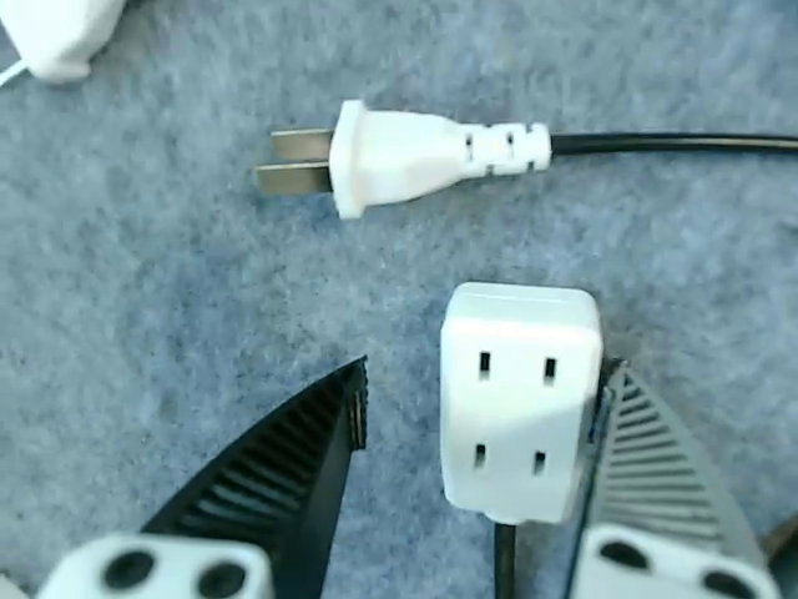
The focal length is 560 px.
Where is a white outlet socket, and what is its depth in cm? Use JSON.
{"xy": [519, 413], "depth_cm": 13.0}
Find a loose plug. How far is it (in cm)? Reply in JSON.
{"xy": [400, 155], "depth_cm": 12.0}
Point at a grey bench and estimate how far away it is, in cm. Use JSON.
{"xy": [150, 286], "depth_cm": 16.4}
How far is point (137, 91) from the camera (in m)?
0.145
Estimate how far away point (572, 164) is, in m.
0.121
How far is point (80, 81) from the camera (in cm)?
14.8
